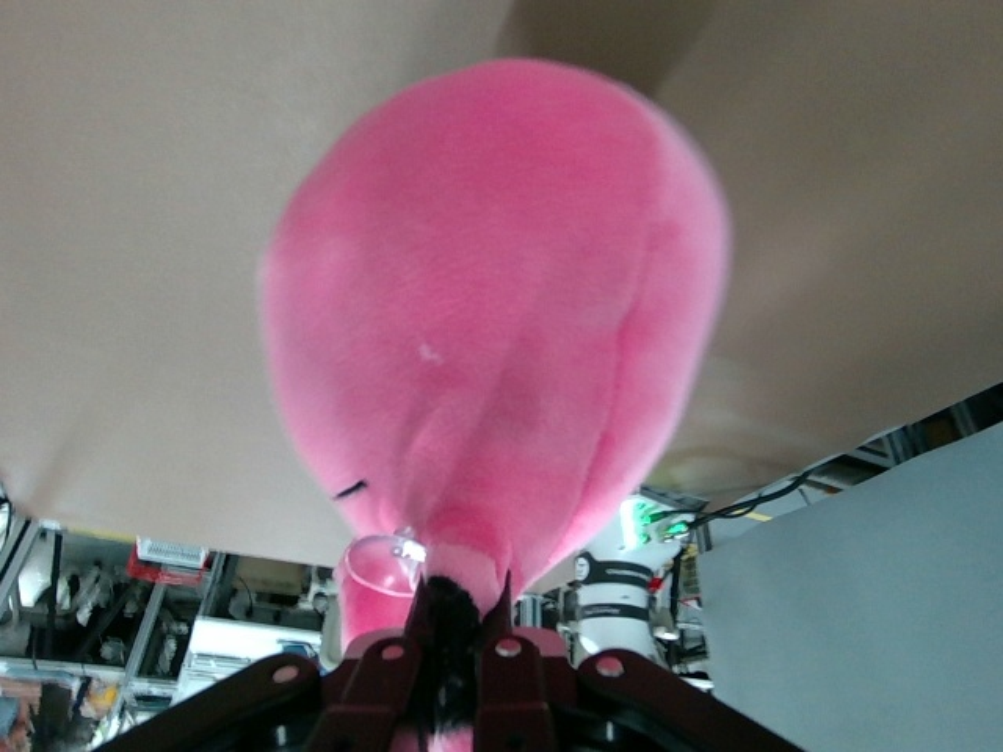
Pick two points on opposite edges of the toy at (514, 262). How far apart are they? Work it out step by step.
True span ≈ 14.4 cm
Edges: (354, 532), (620, 86)
Span in pixels = √((620 - 354)² + (532 - 86)²) = 519 px
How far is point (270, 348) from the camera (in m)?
0.16
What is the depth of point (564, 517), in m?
0.16
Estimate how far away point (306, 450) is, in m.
0.18
